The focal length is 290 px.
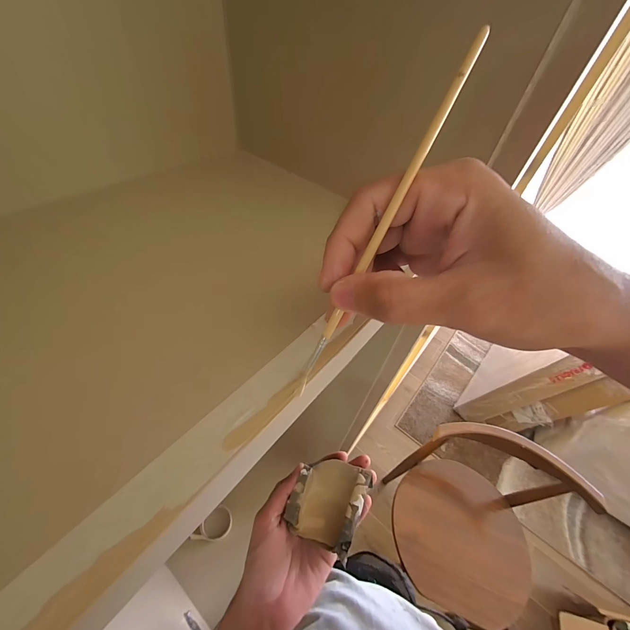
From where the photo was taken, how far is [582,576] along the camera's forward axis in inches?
48.53

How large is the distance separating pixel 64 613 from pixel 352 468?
26.2cm

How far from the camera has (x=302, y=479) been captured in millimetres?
307

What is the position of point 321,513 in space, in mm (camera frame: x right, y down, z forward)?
(7, 208, 302)

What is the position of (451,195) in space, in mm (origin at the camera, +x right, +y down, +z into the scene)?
(57, -50, 120)

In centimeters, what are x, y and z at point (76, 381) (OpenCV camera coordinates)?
(-36.2, 10.1, 43.7)

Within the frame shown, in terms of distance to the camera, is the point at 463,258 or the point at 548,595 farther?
the point at 548,595

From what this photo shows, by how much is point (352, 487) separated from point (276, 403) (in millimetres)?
215

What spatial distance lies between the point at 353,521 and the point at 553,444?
1635mm

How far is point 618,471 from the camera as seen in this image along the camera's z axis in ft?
3.980

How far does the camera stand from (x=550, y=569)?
4.222 feet

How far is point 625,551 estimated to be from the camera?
4.387 feet

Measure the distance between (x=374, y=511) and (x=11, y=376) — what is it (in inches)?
57.37

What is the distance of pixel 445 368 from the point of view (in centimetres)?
185.8

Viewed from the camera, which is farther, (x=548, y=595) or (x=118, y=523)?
(x=548, y=595)

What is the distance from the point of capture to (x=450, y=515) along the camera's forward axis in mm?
1007

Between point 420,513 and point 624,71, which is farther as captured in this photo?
point 624,71

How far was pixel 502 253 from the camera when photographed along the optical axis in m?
0.116

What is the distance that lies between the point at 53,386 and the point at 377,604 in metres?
0.529

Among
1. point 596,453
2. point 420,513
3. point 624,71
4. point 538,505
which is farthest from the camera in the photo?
point 624,71

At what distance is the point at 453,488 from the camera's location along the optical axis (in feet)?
3.762

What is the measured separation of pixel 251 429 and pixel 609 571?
208.5 cm

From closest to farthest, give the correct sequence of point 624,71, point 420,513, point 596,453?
point 420,513 < point 596,453 < point 624,71
